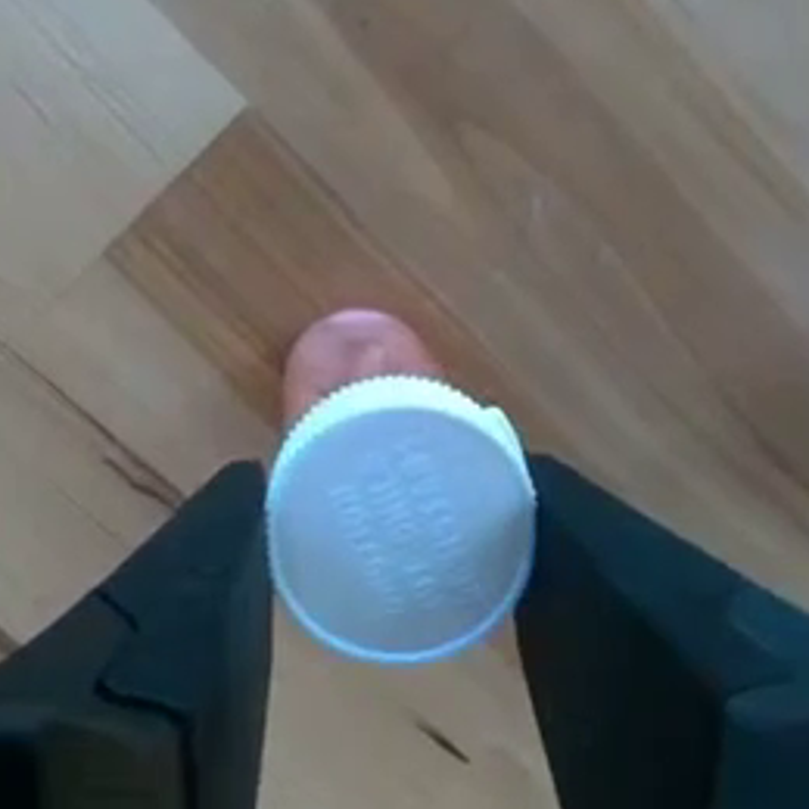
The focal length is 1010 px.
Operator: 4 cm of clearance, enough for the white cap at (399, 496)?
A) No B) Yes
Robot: B)
